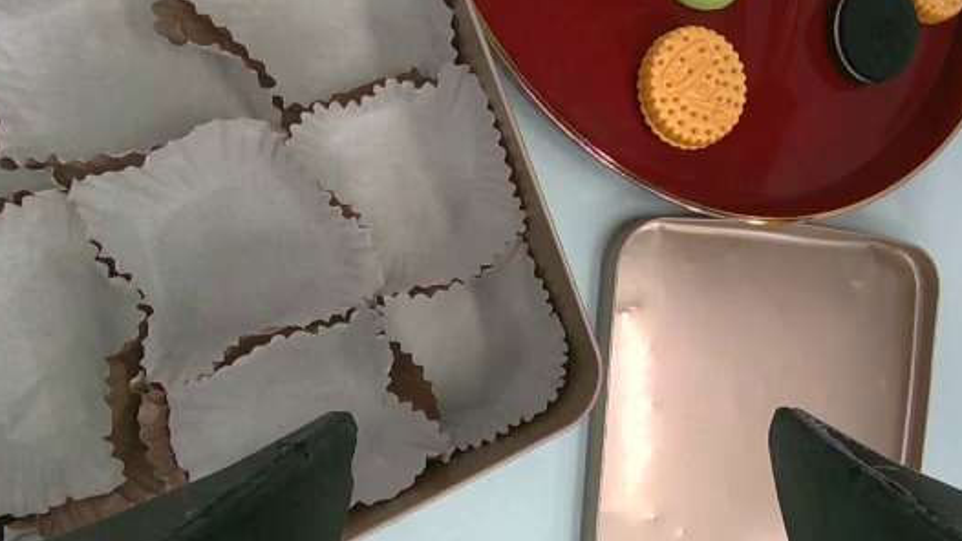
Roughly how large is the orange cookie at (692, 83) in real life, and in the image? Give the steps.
Actual size ≈ 4.8 cm
Opposite edges: (692, 26), (692, 148)
Apparent size = 148 − 26 = 122 px
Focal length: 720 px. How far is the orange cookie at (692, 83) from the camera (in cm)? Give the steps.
Distance from the camera = focal length × actual size / apparent size = 720 × 4.8 / 122 = 28.3 cm
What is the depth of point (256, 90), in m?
0.22
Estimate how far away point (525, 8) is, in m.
0.27
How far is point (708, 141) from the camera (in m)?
0.29
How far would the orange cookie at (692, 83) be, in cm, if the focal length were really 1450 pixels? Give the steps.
Distance from the camera = focal length × actual size / apparent size = 1450 × 4.8 / 122 = 57.0 cm
